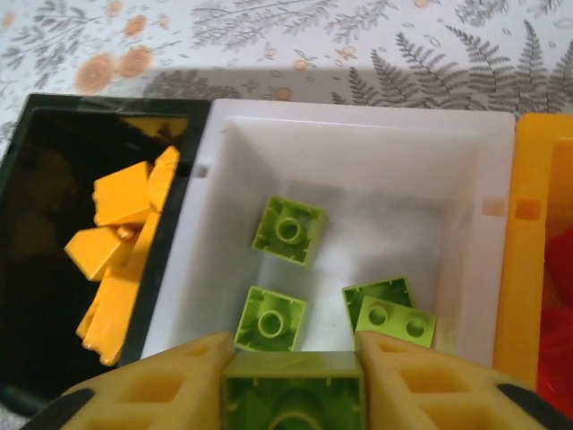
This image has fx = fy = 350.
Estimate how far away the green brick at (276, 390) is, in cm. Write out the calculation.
Physical span ~ 3.1 cm
Endpoints: (222, 390), (363, 390)
Apparent span = 363 - 222 = 141 px
Distance from the camera = focal length * physical span / apparent span = 350 * 3.1 / 141 = 7.7 cm
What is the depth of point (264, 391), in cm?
7.7
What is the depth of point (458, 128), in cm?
12.4
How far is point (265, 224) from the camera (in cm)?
19.3
